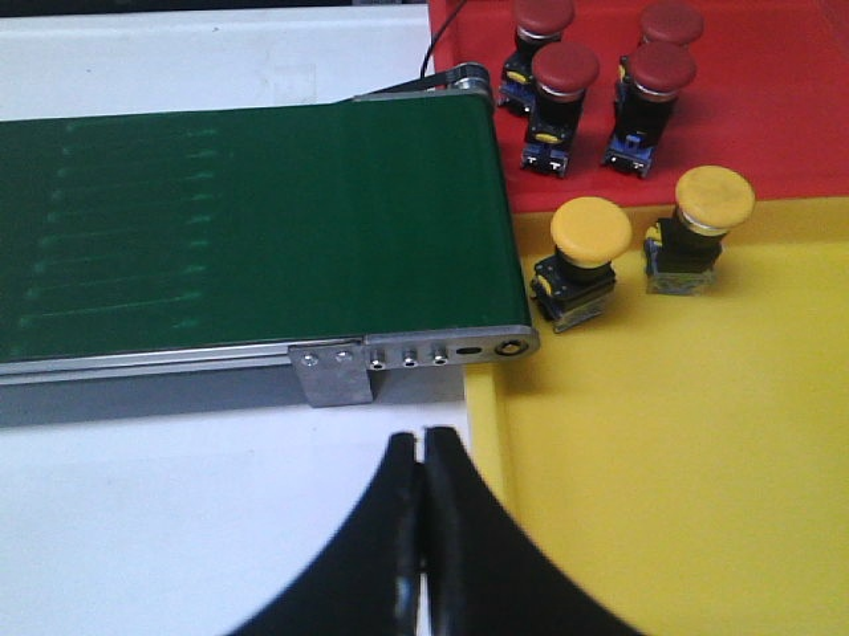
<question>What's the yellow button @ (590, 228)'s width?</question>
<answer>3.6cm, roughly.</answer>
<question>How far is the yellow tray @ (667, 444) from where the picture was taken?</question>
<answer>Somewhere near 33.4cm.</answer>
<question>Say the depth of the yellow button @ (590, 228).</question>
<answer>Looks like 31.0cm.</answer>
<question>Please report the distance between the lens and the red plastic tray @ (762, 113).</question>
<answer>45.5cm or so.</answer>
